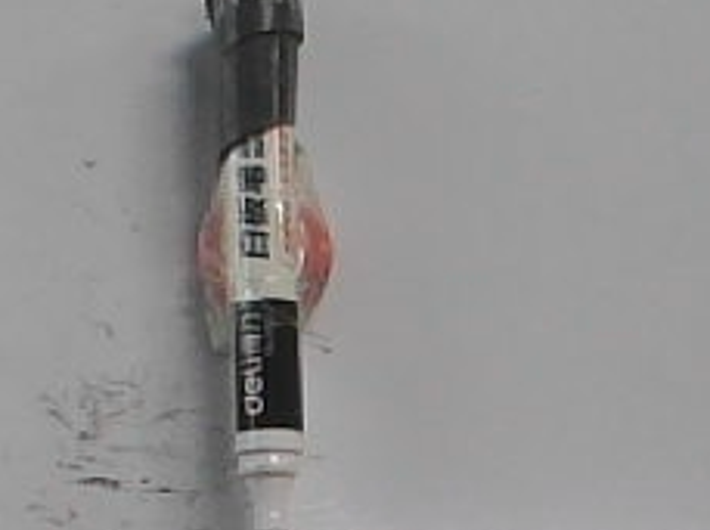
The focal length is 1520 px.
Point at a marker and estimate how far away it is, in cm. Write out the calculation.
Position in the image: (265, 243)
Endpoints: (203, 263), (330, 263)
Size in pixels = 330 - 203 = 127 px
True size ≈ 2.8 cm
Distance from the camera = focal length · true size / size in pixels = 1520 · 2.8 / 127 = 33.5 cm
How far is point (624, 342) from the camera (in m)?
0.342
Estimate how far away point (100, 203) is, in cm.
35.0
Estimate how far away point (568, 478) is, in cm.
33.7
